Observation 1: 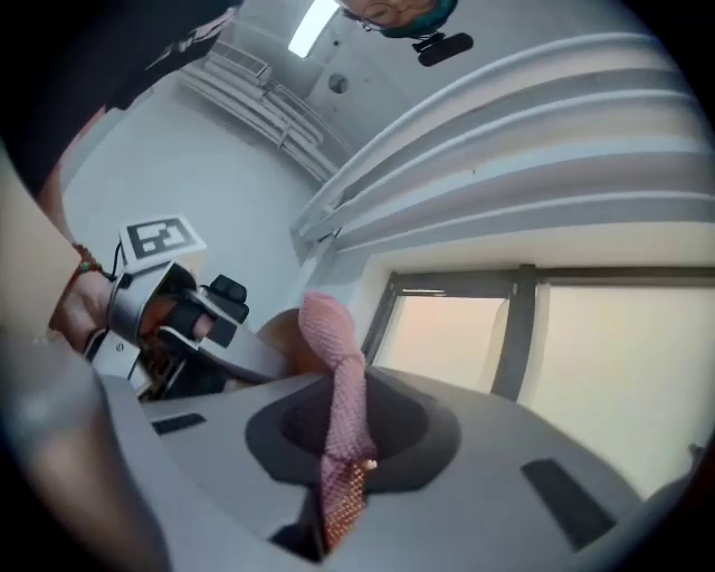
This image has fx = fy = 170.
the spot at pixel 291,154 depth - 62.6 in
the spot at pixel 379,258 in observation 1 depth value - 48.0 in
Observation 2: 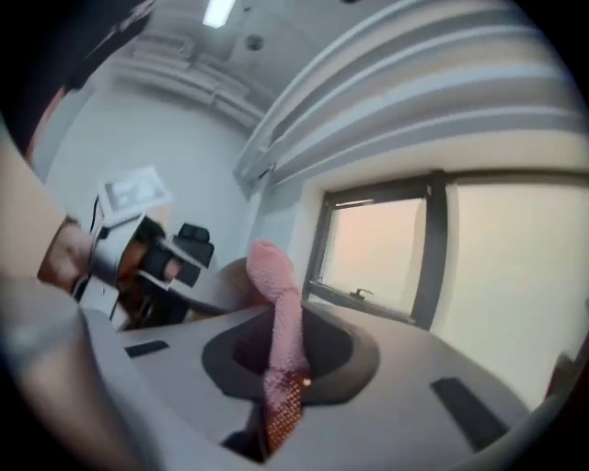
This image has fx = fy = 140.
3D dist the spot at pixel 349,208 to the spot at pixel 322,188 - 12.5 in
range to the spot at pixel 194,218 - 59.4 in
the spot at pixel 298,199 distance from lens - 45.8 in
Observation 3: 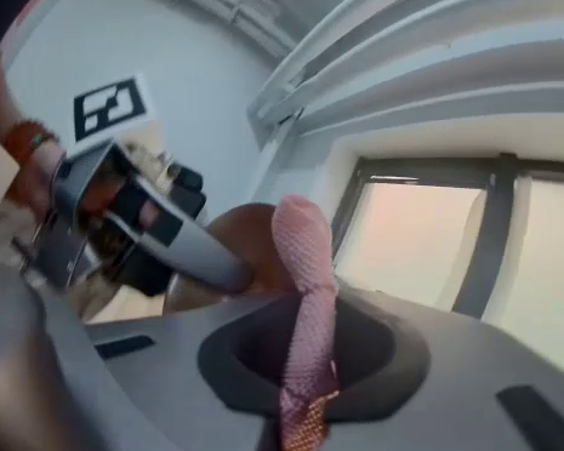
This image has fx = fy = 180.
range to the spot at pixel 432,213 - 28.1 in
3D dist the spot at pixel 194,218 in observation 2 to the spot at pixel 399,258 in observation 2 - 81.3 in
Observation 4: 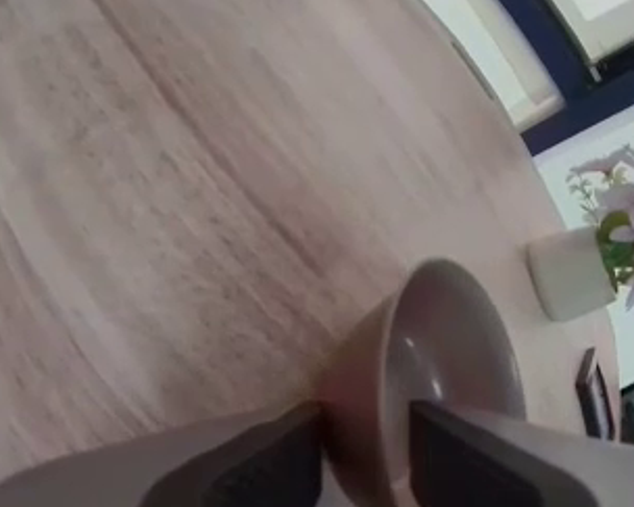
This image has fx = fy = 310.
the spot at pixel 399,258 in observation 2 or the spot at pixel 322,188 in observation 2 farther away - The spot at pixel 322,188 in observation 2
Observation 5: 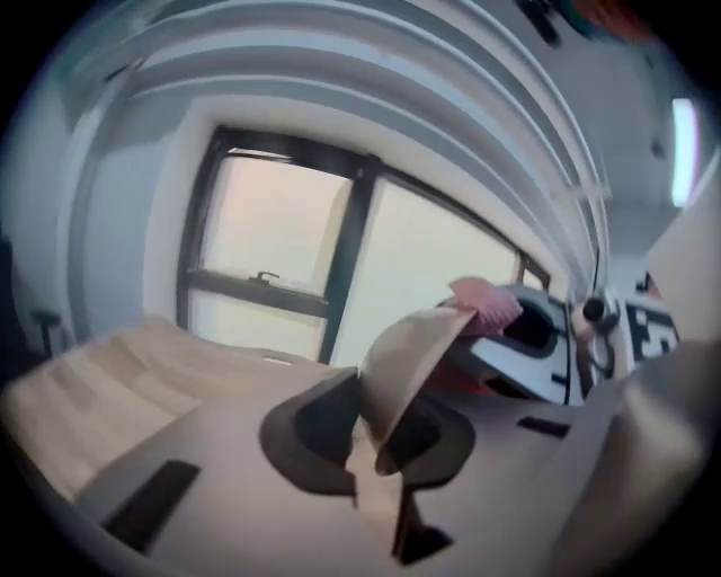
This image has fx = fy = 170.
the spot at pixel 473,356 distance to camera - 3.5 in
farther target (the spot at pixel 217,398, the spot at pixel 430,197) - The spot at pixel 430,197
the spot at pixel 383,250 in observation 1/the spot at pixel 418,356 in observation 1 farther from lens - The spot at pixel 383,250 in observation 1
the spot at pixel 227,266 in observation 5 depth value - 32.0 in
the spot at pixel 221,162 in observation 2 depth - 64.6 in
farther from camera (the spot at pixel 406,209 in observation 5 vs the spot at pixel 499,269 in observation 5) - The spot at pixel 499,269 in observation 5
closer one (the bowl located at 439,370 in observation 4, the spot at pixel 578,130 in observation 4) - The bowl located at 439,370 in observation 4
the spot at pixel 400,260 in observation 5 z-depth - 40.7 in
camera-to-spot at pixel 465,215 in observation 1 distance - 29.3 in
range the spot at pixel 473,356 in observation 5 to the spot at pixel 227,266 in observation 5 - 43.7 in
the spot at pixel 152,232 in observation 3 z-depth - 4.1 in
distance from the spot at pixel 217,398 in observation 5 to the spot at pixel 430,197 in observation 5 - 54.4 in
